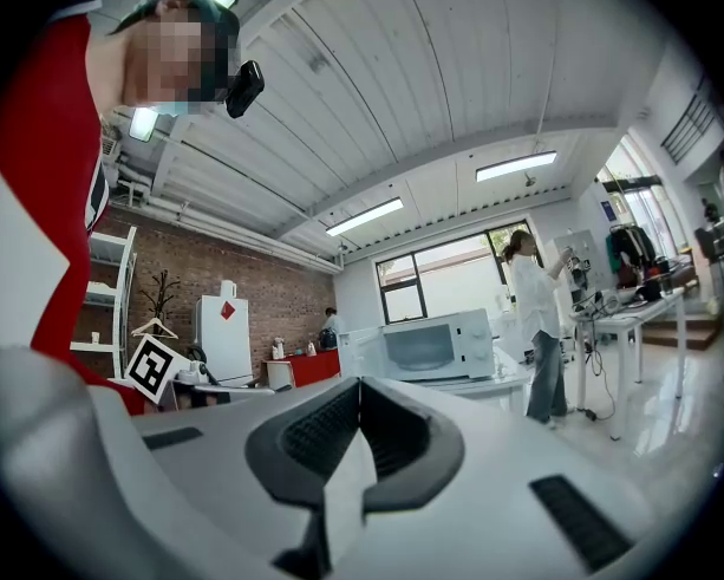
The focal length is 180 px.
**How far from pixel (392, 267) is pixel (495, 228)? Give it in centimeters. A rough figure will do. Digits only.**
243

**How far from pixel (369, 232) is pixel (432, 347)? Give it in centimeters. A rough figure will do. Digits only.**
312

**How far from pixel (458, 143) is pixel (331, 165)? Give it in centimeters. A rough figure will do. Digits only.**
151

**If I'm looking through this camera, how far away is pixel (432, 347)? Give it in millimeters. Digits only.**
684

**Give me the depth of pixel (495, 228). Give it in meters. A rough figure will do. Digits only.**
3.14

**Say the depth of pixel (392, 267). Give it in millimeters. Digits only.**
4113

